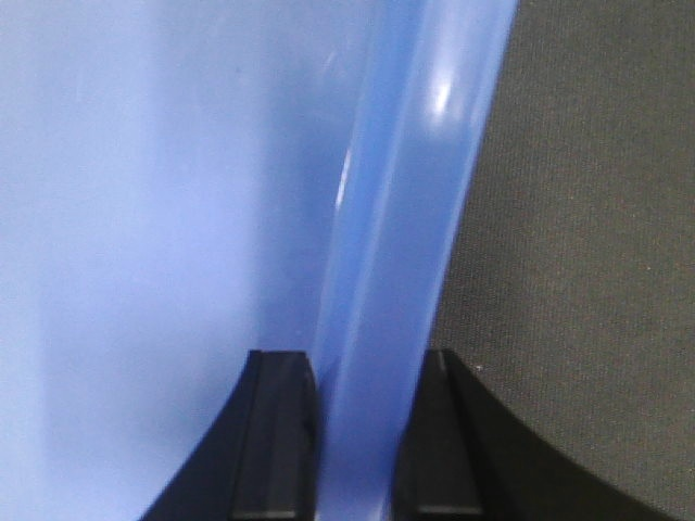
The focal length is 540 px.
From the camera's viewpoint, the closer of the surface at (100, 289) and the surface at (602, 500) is the surface at (602, 500).
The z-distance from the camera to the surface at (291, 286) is 138 mm.
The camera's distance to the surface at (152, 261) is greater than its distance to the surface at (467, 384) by 39 mm.
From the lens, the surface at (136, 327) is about 135 mm away.
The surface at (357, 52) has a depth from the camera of 127 mm.
